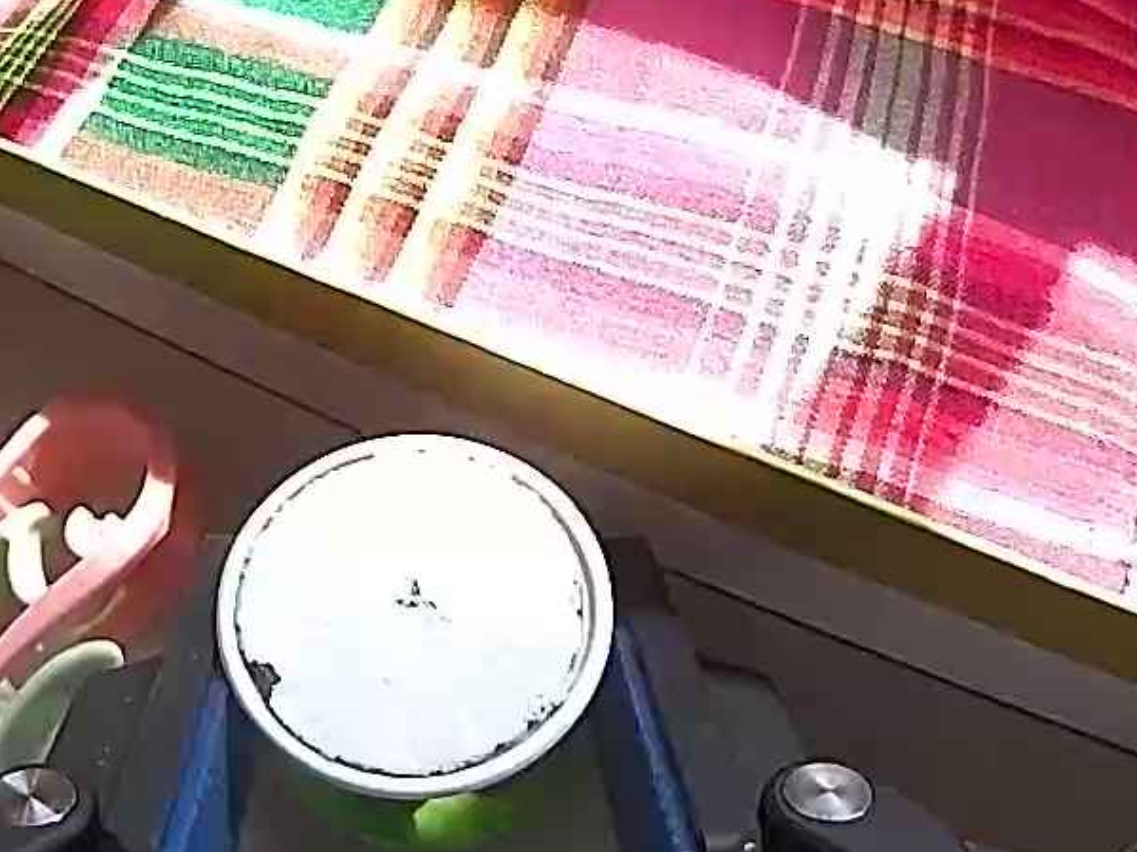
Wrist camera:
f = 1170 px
What's the minimum gripper opening that fits around the white lid (cm)?
3.4 centimeters.
